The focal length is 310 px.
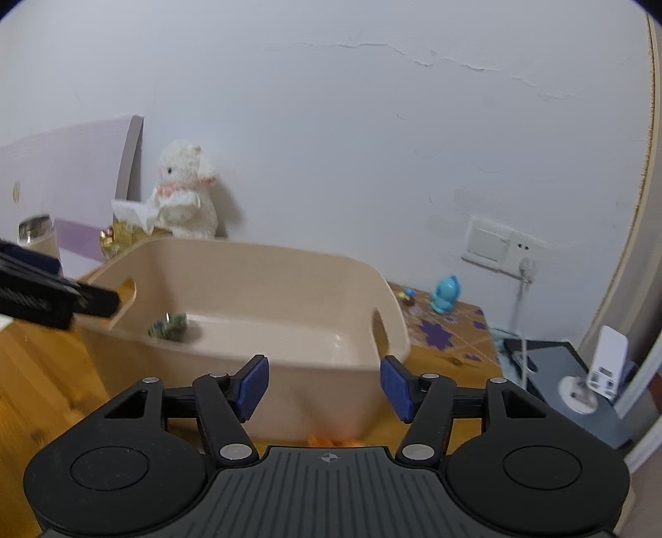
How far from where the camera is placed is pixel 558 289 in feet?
1.724

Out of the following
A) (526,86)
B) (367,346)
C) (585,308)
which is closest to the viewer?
(367,346)

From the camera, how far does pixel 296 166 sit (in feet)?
1.781

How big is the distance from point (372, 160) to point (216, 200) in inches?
13.21

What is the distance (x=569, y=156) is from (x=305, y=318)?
0.557 metres

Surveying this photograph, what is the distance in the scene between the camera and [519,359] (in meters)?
0.482

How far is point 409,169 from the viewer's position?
0.503 meters

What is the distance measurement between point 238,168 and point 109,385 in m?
0.485

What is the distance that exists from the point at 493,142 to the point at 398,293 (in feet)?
1.083

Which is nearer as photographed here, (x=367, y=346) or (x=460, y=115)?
(x=367, y=346)

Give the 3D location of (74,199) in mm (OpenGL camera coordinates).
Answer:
(-697, 244, -588)

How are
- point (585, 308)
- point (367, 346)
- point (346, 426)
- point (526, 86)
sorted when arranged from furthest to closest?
1. point (585, 308)
2. point (526, 86)
3. point (367, 346)
4. point (346, 426)

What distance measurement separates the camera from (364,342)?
349mm

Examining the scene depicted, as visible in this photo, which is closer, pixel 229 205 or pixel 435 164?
pixel 435 164

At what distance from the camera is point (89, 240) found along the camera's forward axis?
60.6 cm

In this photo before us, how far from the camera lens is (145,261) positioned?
1.049ft

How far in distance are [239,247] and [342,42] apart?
0.415m

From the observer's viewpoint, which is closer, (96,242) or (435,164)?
(435,164)

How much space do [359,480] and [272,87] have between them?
609 millimetres

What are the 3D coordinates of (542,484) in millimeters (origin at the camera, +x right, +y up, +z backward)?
(40, -37, -40)

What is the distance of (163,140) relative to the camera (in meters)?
0.566

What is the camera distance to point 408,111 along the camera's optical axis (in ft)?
1.499

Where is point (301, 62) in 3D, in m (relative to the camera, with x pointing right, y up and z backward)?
(-0.056, 0.414, -0.449)
